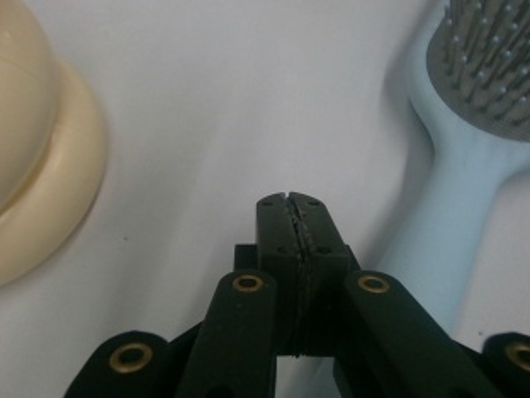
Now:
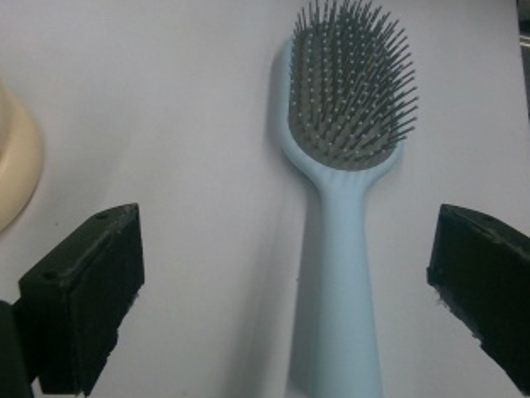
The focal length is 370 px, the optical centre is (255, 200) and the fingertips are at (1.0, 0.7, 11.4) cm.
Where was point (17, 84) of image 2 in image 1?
[77, 53]
